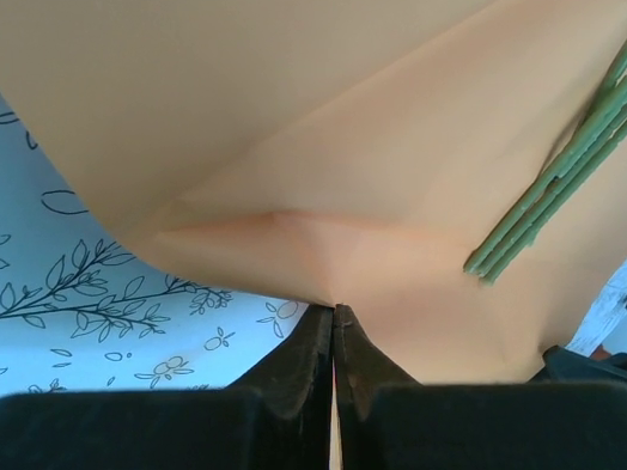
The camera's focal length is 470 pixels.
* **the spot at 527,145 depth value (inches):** 7
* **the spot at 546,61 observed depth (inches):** 6
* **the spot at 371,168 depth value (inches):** 6
